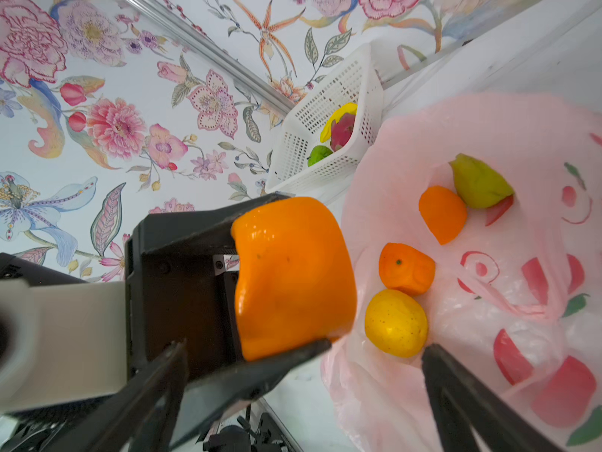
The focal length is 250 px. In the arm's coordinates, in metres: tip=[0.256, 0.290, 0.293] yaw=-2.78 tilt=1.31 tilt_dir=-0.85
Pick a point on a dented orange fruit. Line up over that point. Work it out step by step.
Dented orange fruit: at (293, 274)
Going straight down, the gripper lands at: (304, 361)
Error right in the image ~ 0.014 m (as if seen from straight overhead; perspective puts the point's pixel left of the landing spot)
Error up in the image ~ 0.023 m
Image right, in the arm's axes = (cos(yaw), sin(yaw)) = (cos(-2.78), sin(-2.78)) = (-0.935, -0.354)
Image up, in the arm's axes = (-sin(yaw), cos(yaw)) = (0.354, -0.935)
Move = error right * image right + error up * image up = 0.014 * (-0.935, -0.354) + 0.023 * (0.354, -0.935) = (-0.005, -0.026) m
Goal = tip + move = (0.256, 0.290) + (-0.005, -0.026) = (0.251, 0.264) m
Distance to move = sqrt((-0.005)**2 + (-0.026)**2) = 0.026 m
Lined up before moving (within 0.02 m)? 0.026 >= 0.02, so no
